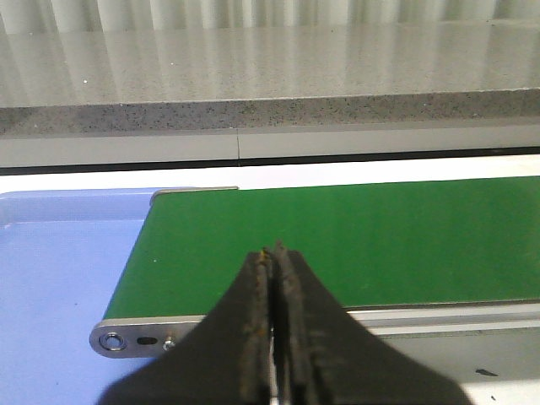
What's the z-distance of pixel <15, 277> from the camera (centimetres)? about 38 cm
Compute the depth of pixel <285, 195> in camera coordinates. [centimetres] about 37 cm
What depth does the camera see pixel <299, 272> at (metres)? about 0.10 m
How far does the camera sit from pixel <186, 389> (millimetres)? about 57 mm
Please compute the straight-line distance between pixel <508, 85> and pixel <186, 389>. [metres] about 0.59 m
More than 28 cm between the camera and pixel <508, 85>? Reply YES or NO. YES
